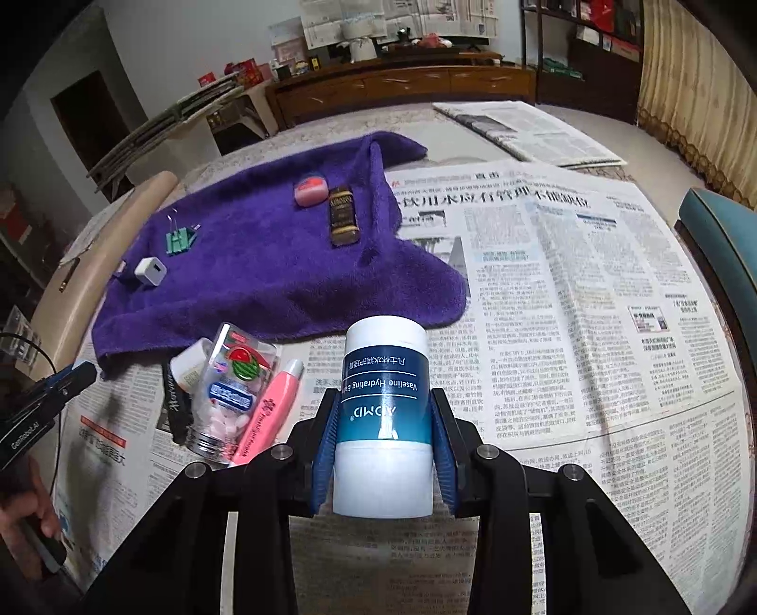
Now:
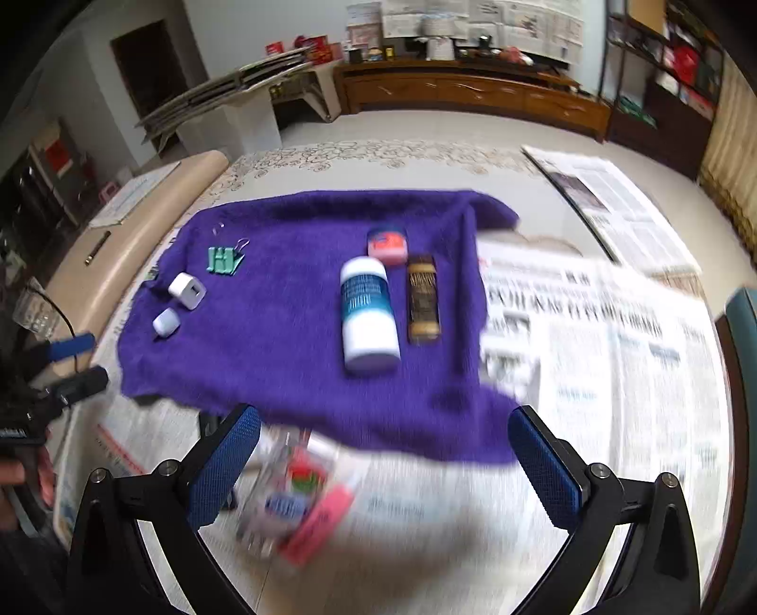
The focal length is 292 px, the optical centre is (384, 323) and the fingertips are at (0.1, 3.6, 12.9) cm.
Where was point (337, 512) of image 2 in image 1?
[283, 399]
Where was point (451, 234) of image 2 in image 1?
[362, 166]
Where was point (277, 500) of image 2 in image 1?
[219, 383]
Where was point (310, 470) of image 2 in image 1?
[249, 354]
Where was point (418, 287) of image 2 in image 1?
[337, 206]
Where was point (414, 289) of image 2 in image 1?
[334, 208]
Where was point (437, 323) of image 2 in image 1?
[355, 224]
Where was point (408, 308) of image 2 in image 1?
[330, 223]
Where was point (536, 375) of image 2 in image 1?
[458, 247]
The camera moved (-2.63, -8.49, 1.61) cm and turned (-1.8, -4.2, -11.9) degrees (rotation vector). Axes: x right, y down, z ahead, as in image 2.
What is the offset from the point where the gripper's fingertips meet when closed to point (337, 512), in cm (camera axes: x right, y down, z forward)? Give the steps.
Same point in image 1: (283, 399)
Lens distortion: too large to triangulate
Depth ≈ 14.5 cm
Right of the camera ≈ -2.7 cm
Down from the camera ≈ 11.1 cm
From the fingertips = (right, down, depth) - fingertips = (-2.7, 11.1, 14.5) - (0.1, 3.6, 12.9) = (-2.8, 7.5, 1.6) cm
Between the fingers? no
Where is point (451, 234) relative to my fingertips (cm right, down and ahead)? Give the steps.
Same point in image 1: (362, 166)
Lens distortion: too large to triangulate
Depth ≈ 23.4 cm
Right of the camera ≈ 5.7 cm
Down from the camera ≈ -7.5 cm
From the fingertips = (right, down, depth) - fingertips = (5.7, -7.5, 23.4) - (0.1, 3.6, 12.9) = (5.6, -11.1, 10.5) cm
Between the fingers? no
